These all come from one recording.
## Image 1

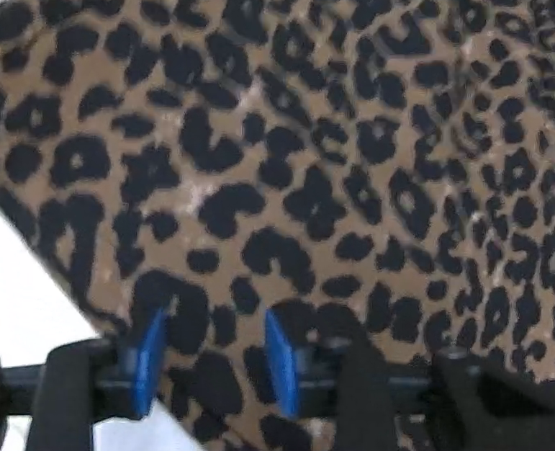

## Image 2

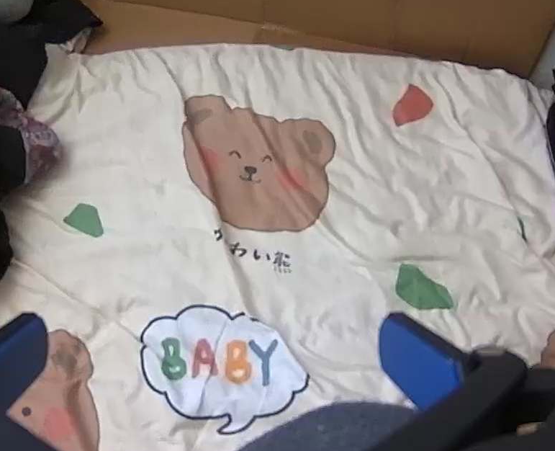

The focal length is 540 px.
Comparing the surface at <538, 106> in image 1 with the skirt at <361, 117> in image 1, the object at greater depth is the surface at <538, 106> in image 1.
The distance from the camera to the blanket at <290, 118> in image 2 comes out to 70 centimetres.
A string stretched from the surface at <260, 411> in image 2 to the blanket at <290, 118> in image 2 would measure 38 centimetres.
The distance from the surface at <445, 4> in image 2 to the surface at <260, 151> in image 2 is 34 centimetres.
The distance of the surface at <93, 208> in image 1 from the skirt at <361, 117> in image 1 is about 12 centimetres.
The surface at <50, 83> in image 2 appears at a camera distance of 68 centimetres.
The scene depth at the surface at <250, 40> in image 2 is 78 centimetres.
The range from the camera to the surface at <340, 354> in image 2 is 53 centimetres.
